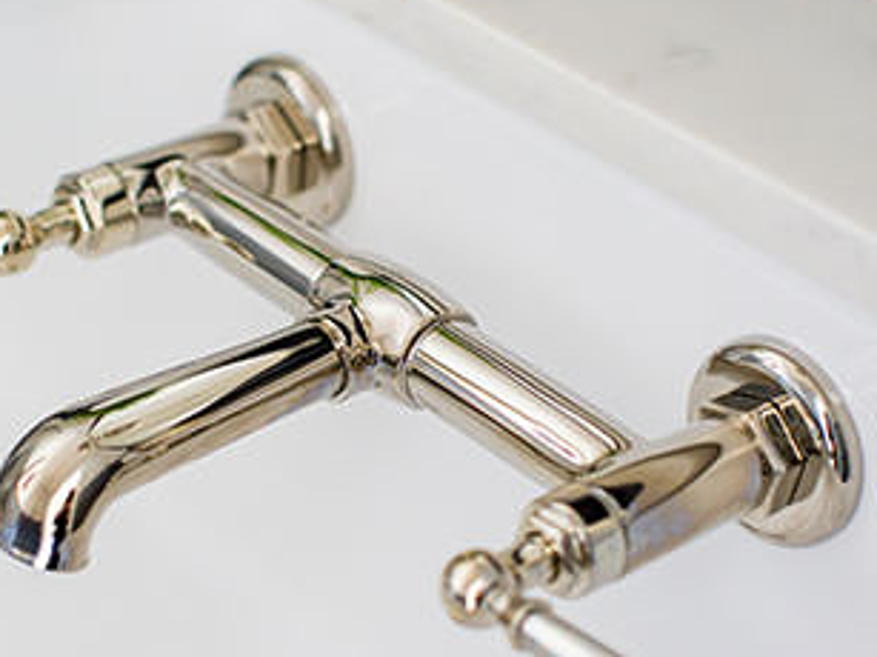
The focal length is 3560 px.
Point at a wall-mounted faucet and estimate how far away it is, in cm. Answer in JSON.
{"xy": [415, 361], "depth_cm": 107.2}
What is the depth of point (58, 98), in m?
1.35
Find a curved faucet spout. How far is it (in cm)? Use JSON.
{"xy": [155, 435], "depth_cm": 101.1}
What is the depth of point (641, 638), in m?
1.15
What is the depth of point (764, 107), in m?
1.07
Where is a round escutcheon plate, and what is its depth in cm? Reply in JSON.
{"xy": [787, 435], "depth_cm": 104.8}
